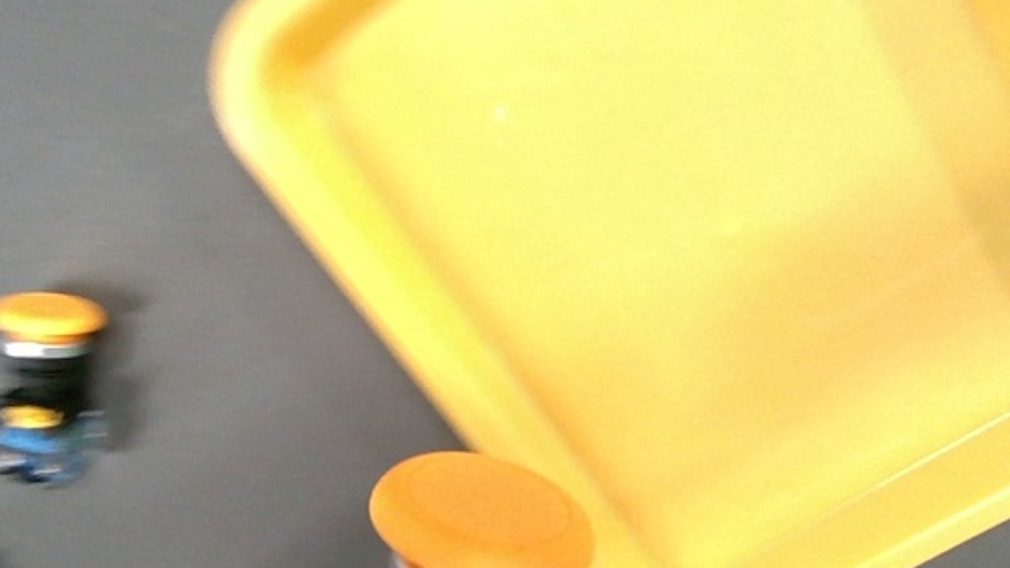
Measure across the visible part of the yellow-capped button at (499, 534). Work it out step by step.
True size ≈ 3.8 cm
Endpoints: (372, 492), (588, 564)
Size in the image = √((588 - 372)² + (564 - 492)²) = 228 px
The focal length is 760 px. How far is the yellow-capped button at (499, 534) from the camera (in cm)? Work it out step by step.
Depth = focal length · true size / size in the image = 760 · 3.8 / 228 = 12.7 cm
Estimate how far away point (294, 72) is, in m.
0.271
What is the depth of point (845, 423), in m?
0.331
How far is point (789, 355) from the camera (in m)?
0.321
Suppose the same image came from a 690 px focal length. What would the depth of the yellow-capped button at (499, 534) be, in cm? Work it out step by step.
Depth = focal length · true size / size in the image = 690 · 3.8 / 228 = 11.5 cm
